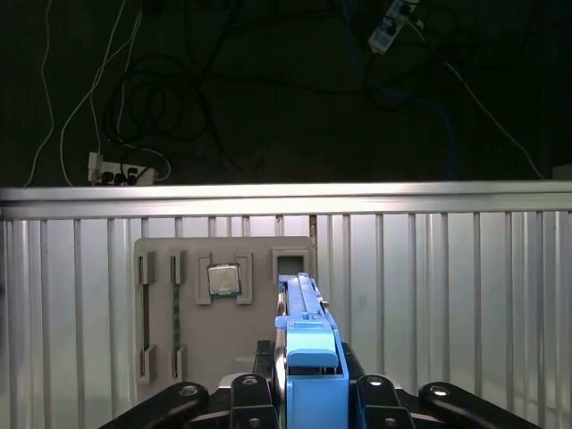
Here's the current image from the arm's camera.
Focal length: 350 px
- Any idea how far the slatted table at column 447, row 296 is from the grey fixture tray at column 224, row 358?
a: 27.7 centimeters
b: 17.9 centimeters
c: 42.9 centimeters
d: 11.6 centimeters
- a
- What's the 3D distance the surface at column 190, row 206 to the surface at column 180, row 215?
a: 3.4 centimeters
b: 1.7 centimeters
- b
- what depth is the grey fixture tray at column 224, row 358 at
a: 41.3 centimeters
b: 164.3 centimeters
c: 327.8 centimeters
d: 82.4 centimeters
- a
- Please tell me the depth of the slatted table at column 447, row 296 as seen from the camera.
a: 20.3 centimeters
b: 9.7 centimeters
c: 42.7 centimeters
d: 89.9 centimeters
- c
